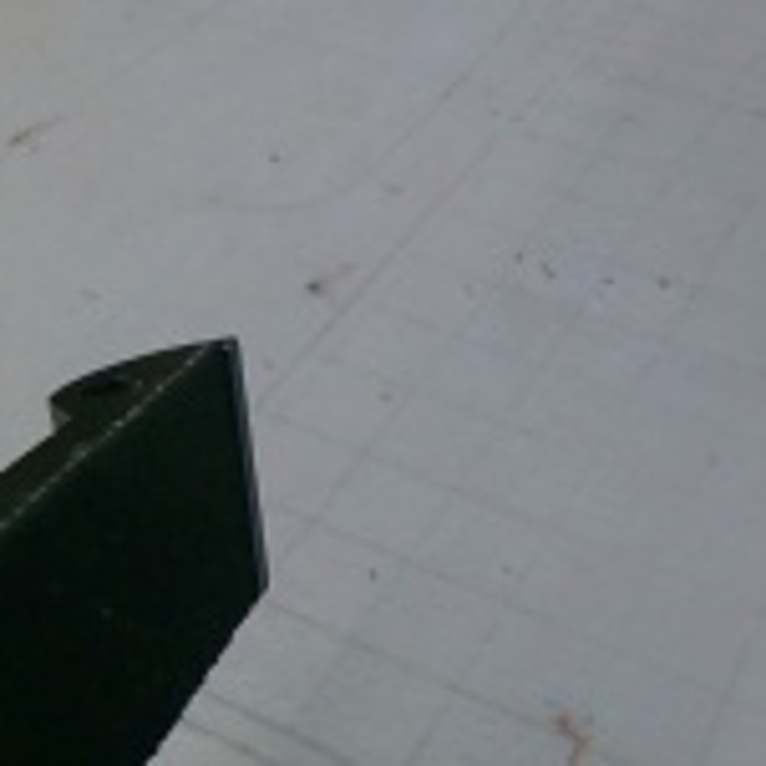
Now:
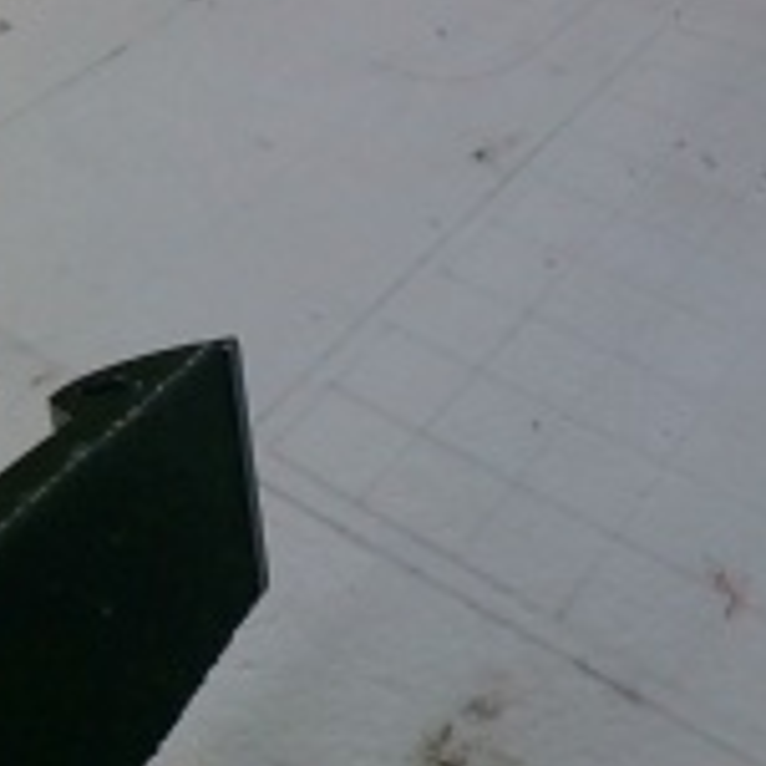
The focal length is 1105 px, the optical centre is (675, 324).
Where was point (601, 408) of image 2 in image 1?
[440, 549]
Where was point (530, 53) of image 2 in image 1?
[366, 172]
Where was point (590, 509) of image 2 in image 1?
[429, 662]
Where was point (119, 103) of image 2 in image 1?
out of view
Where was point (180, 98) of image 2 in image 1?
[1, 254]
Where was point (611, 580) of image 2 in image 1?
[451, 738]
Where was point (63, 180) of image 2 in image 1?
out of view
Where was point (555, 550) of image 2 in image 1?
[393, 711]
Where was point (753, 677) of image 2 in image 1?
out of view
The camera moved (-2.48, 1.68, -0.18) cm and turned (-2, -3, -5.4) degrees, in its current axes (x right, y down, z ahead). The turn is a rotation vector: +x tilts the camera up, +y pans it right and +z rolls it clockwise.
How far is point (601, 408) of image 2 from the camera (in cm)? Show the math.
In image 1: (440, 549)
Lens distortion: small
With the camera's turn undone = (440, 549) rotated by (2, 3, 5.4) degrees = (483, 487)
Parallax in x = 483 − 601 = -118 px
Pixels from centre = 483 − 675 = -192 px
Depth = (focal length × move right − pixels from centre × move ahead) / parallax = (1105 × (-2.48) − (-192) × (-0.18)) / (-118) = (-2740.4 − 34.56) / (-118) = -2774.96 / (-118) = 23.5 cm
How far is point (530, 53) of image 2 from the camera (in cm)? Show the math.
In image 1: (366, 172)
Lens distortion: small
With the camera's turn undone = (366, 172) rotated by (2, 3, 5.4) degrees = (443, 109)
Parallax in x = 443 − 530 = -87 px
Pixels from centre = 443 − 675 = -232 px
Depth = (focal length × move right − pixels from centre × move ahead) / parallax = (1105 × (-2.48) − (-232) × (-0.18)) / (-87) = (-2740.4 − 41.76) / (-87) = -2782.16 / (-87) = 32.0 cm
